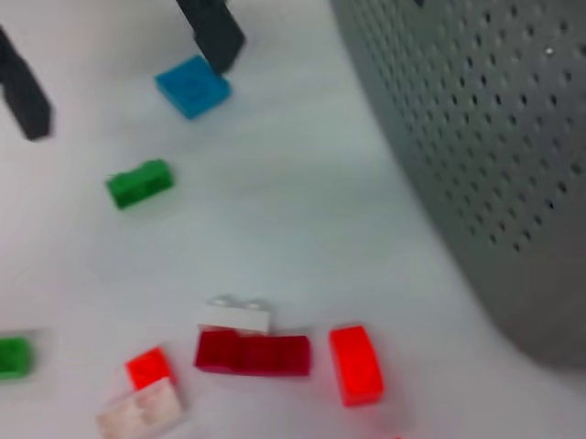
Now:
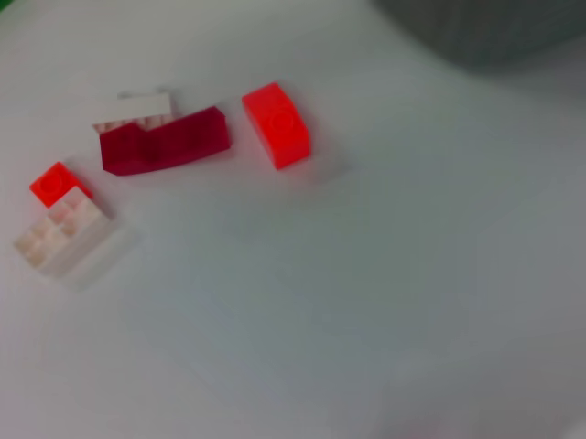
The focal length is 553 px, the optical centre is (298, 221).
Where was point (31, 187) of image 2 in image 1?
[126, 365]
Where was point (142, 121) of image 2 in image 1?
[239, 330]
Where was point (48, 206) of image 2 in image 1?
[137, 389]
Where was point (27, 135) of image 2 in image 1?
[136, 311]
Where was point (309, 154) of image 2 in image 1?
[378, 400]
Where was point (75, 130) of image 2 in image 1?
[178, 317]
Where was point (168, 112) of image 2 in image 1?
[264, 329]
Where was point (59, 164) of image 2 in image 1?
[157, 349]
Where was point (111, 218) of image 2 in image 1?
[185, 409]
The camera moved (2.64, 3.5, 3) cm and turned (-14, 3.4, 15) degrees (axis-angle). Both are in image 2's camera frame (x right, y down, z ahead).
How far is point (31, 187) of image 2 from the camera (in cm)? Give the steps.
Match in image 1: (126, 365)
Lens distortion: small
Corrected for the turn = (126, 365) rotated by (14, -3.4, -15) degrees = (123, 272)
Disparity in x = 123 - 31 = 92 px
Pixels from centre = 123 - 298 = -175 px
Depth = (focal length * move right - pixels from centre * move ahead) / disparity = (553 * 2.64 - (-175) * 3) / 92 = (1459.92 - (-525)) / 92 = 1984.92 / 92 = 21.6 cm
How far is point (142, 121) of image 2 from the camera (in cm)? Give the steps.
Match in image 1: (239, 330)
Lens distortion: small
Corrected for the turn = (239, 330) rotated by (14, -3.4, -15) degrees = (220, 211)
Disparity in y = 211 - 121 = 90 px
Pixels from centre = 211 - 221 = -10 px
Depth = (focal length * move down - pixels from centre * move ahead) / disparity = (553 * 3.5 - (-10) * 3) / 90 = (1935.5 - (-30)) / 90 = 1965.5 / 90 = 21.8 cm
